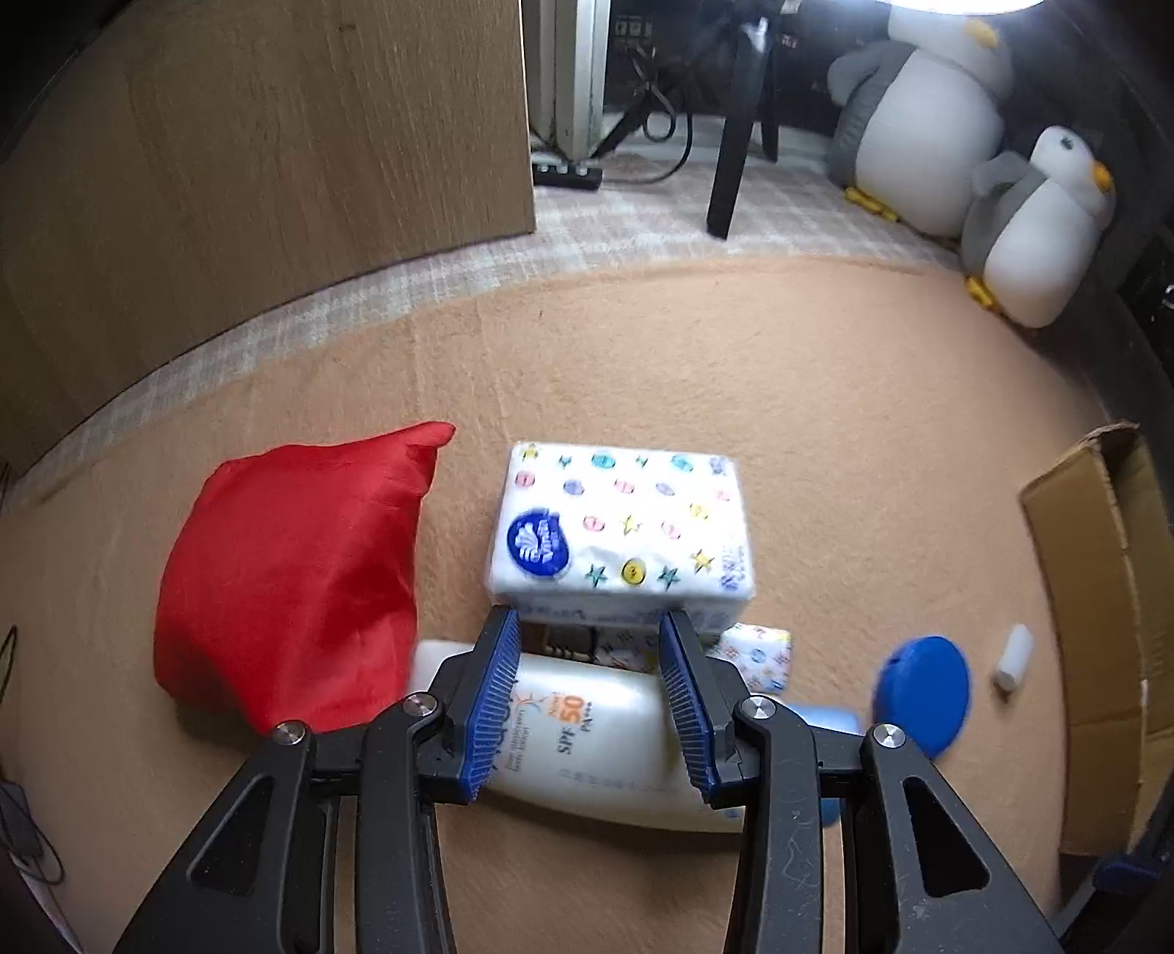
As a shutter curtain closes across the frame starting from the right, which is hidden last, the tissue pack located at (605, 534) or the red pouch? the red pouch
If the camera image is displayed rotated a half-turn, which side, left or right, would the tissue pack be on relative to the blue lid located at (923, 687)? right
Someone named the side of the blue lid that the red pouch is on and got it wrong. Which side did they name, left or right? right
